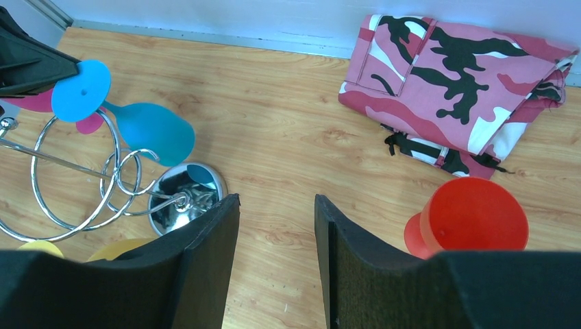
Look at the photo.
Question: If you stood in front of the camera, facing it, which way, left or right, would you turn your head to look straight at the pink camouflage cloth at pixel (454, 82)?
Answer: Left

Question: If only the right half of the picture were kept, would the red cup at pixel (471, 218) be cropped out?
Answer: No

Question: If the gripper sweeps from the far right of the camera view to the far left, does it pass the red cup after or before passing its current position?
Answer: Before

